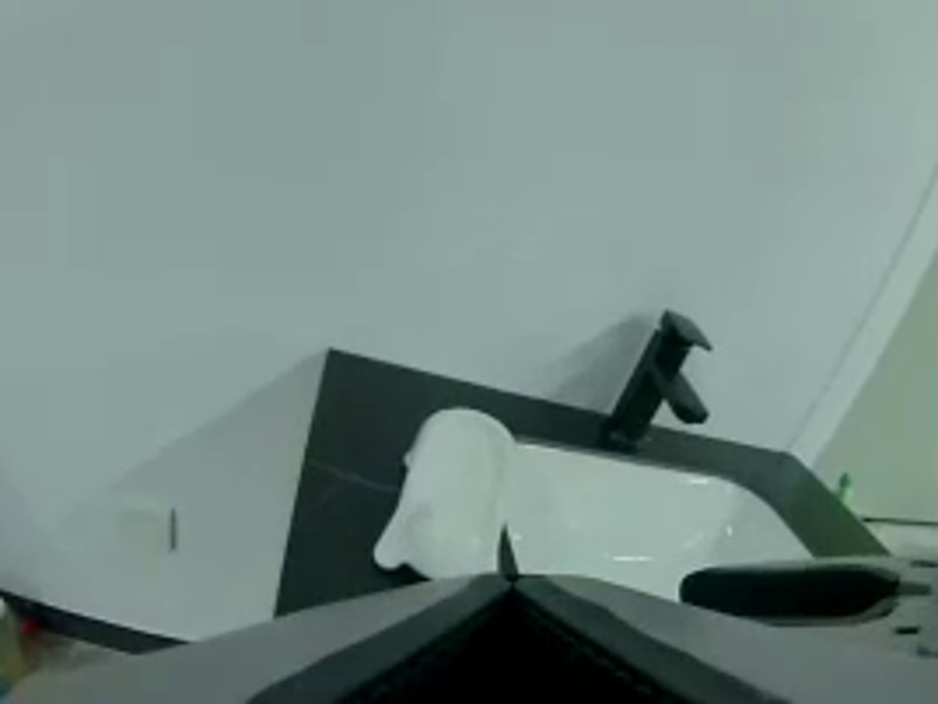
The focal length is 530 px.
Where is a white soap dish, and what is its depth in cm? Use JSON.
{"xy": [446, 492], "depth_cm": 37.3}
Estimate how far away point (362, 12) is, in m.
0.461
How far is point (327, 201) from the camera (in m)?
0.531
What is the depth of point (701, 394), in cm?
73.7
